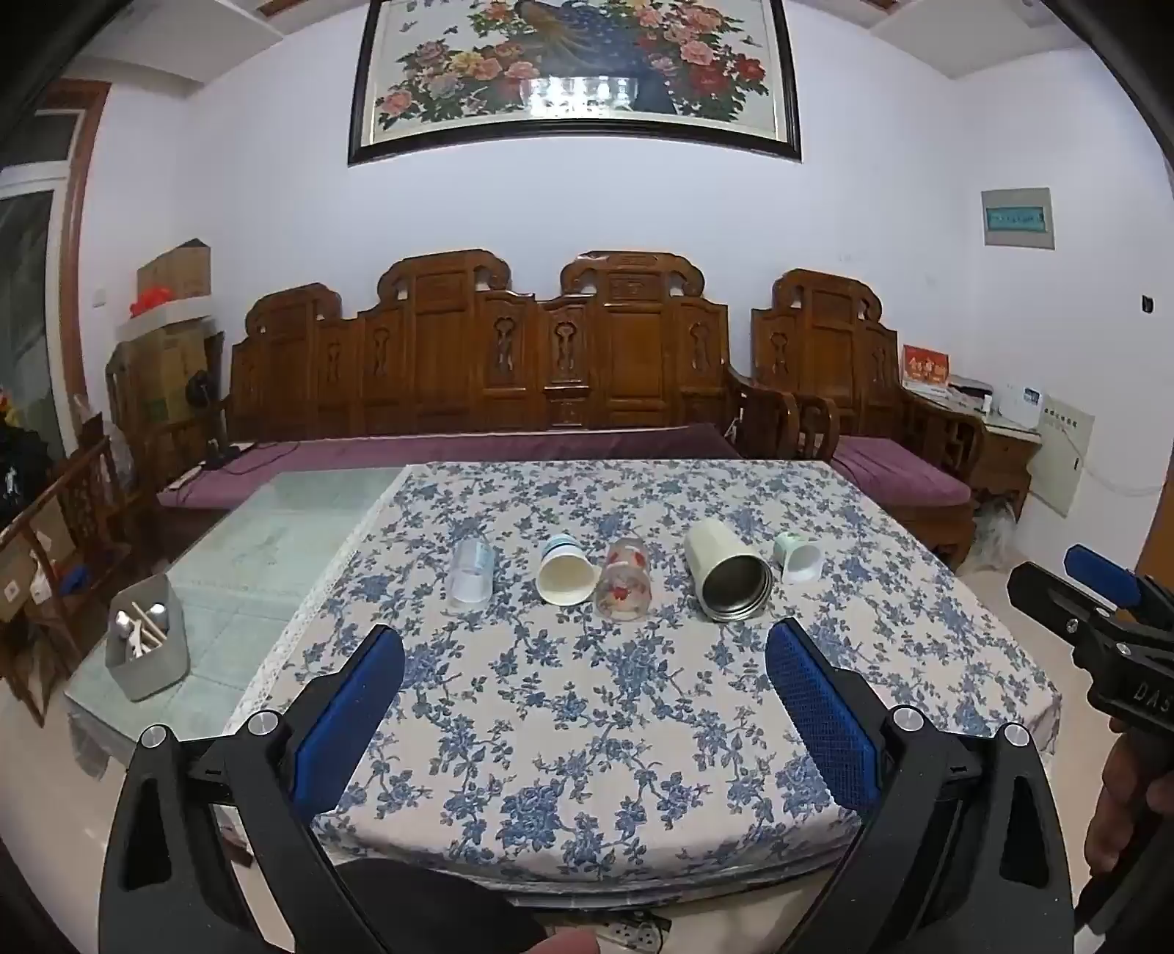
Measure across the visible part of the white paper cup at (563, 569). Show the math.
True span ≈ 7.2 cm
Endpoints: (539, 565), (598, 577)
Span in the image = √((598 − 539)² + (577 − 565)²) = 60 px
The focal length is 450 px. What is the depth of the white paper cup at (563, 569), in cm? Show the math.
Distance = focal length × true span ÷ span in the image = 450 × 7.2 ÷ 60 = 54.0 cm
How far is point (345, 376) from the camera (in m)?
1.56
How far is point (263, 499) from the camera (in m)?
0.83
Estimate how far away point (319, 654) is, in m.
0.44
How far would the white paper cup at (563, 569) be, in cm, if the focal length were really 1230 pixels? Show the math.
Distance = focal length × true span ÷ span in the image = 1230 × 7.2 ÷ 60 = 147.6 cm
